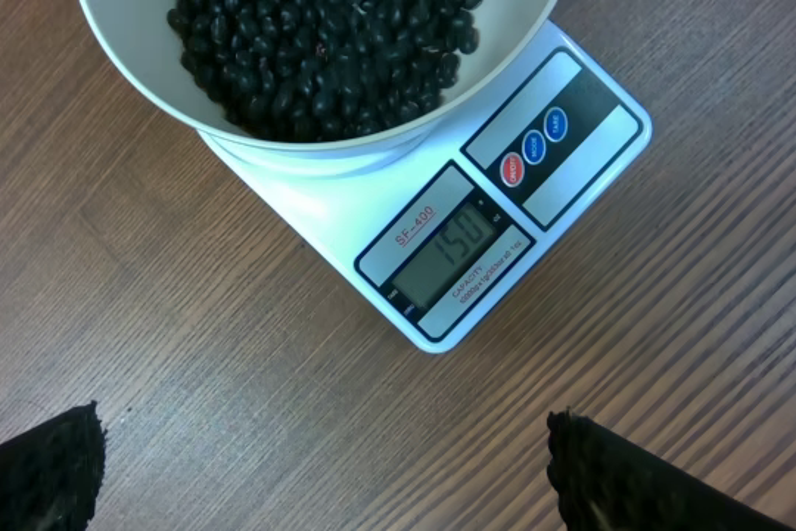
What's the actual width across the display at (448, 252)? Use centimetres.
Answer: 2
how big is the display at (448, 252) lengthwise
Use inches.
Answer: 2
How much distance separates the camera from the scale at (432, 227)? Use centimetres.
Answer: 22
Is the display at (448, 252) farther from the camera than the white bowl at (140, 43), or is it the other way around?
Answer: display
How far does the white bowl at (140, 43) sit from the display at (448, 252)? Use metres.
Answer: 0.15
